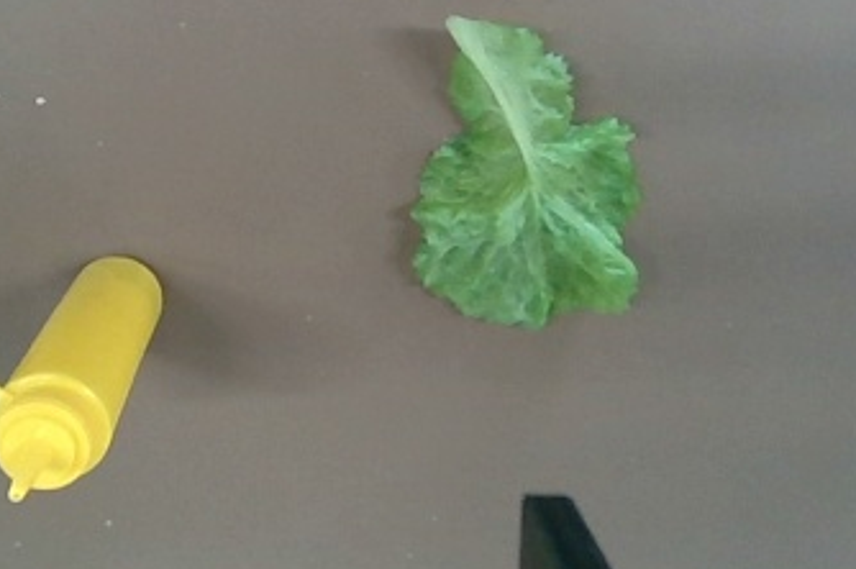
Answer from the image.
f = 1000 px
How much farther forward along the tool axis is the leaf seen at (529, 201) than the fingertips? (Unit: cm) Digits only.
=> 32.1
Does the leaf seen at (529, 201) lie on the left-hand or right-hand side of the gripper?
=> right
